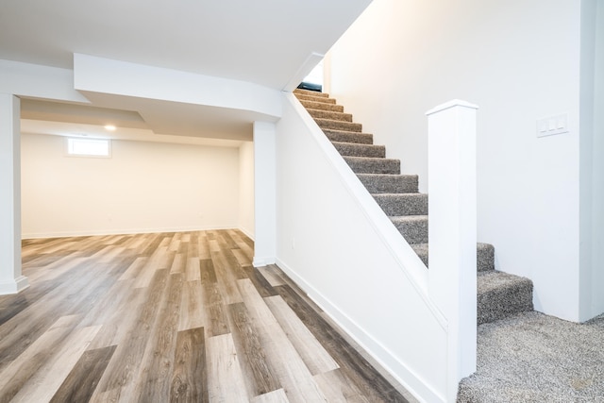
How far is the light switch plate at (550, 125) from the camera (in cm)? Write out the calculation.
Edges: (536, 128), (567, 122)
Real size ≈ 19.1 cm
Size in the image = sqrt((567 - 536)^2 + (128 - 122)^2) = 32 px
Focal length ≈ 250 px
Depth = focal length * real size / size in the image = 250 * 19.1 / 32 = 149.2 cm
